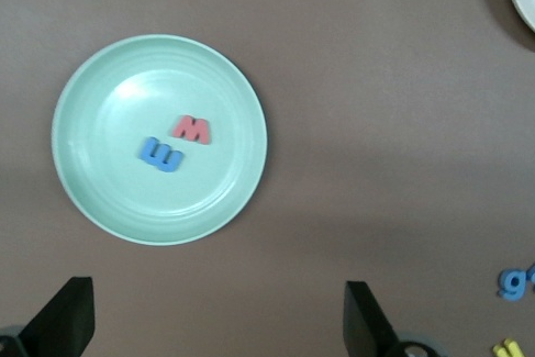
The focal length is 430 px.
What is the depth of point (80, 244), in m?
0.432
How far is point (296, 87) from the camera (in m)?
0.430
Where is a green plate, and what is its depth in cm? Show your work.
Pixel: (129, 97)
Opposite edges: (52, 140), (266, 140)
Span in pixels = 266 - 52 = 214 px
True span: about 19.9 cm
Depth = focal length * true span / span in pixels = 430 * 19.9 / 214 = 40.0 cm
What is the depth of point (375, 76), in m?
0.435
